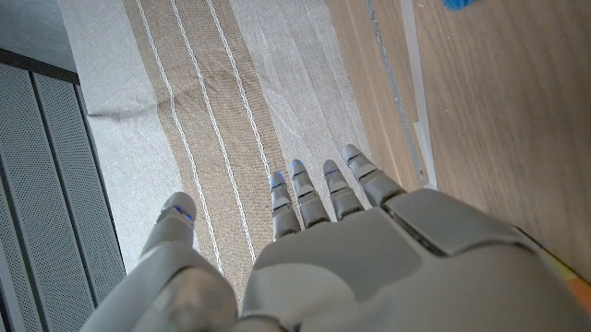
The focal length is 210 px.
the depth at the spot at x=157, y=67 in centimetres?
64
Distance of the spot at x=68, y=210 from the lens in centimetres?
114
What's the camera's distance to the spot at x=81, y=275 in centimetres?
112
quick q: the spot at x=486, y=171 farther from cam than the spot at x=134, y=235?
no
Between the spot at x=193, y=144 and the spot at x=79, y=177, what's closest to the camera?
spot at x=193, y=144
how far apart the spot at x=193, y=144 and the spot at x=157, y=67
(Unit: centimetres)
25
